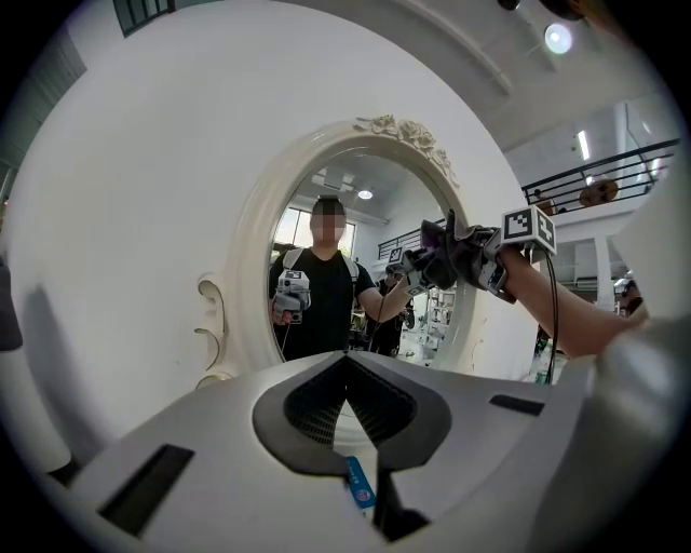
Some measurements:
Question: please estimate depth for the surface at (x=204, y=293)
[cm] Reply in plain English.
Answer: The camera sees the surface at (x=204, y=293) at a depth of 16.8 centimetres.

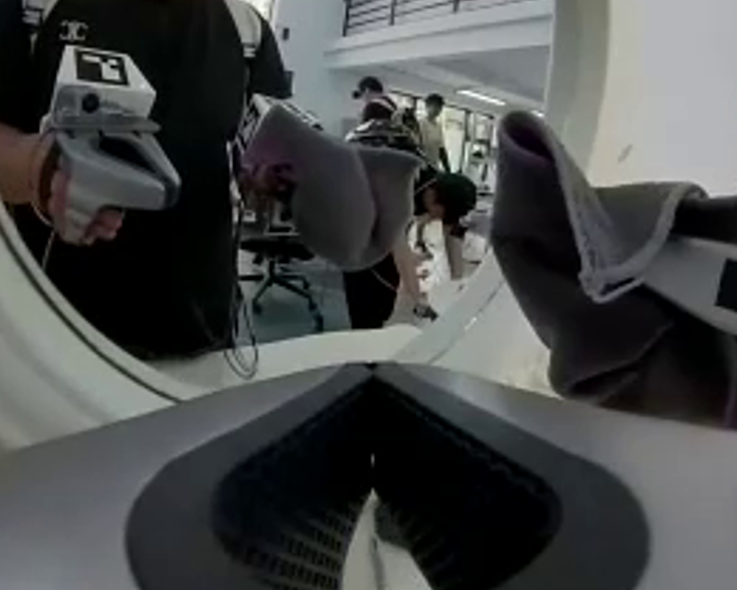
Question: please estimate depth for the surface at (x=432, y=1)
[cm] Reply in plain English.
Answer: The camera sees the surface at (x=432, y=1) at a depth of 481.9 centimetres.

